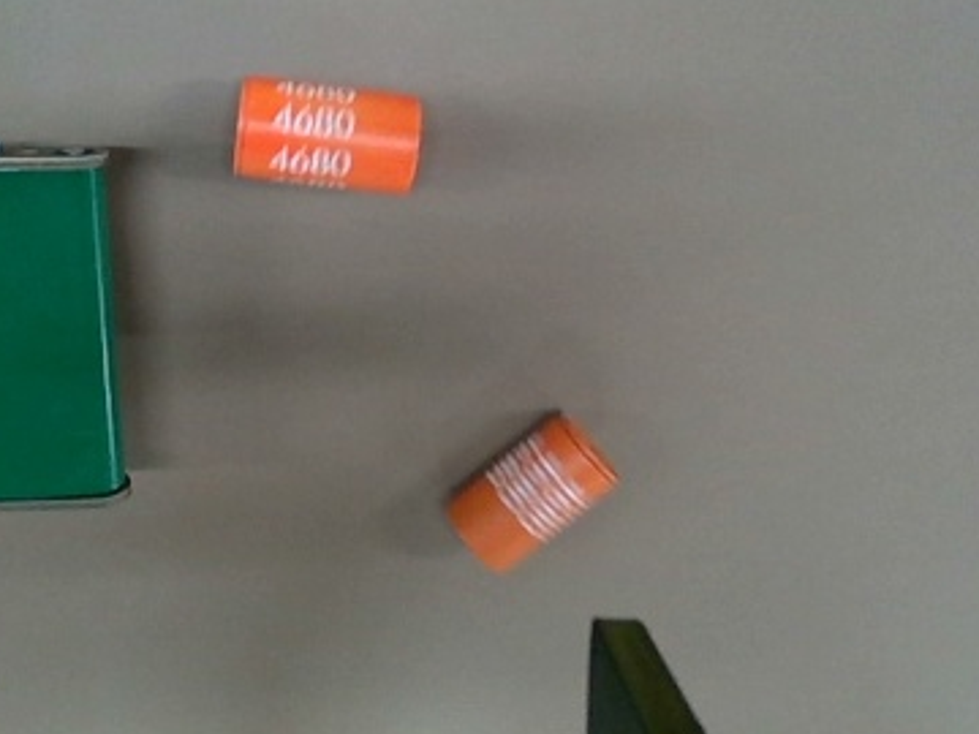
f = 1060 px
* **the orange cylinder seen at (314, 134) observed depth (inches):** 18
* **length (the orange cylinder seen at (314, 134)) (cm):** 8
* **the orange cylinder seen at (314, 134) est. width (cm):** 5
